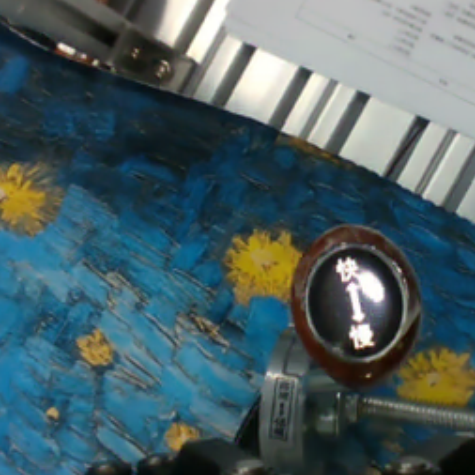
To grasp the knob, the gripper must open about 43 mm.
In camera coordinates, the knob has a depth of 258 mm.
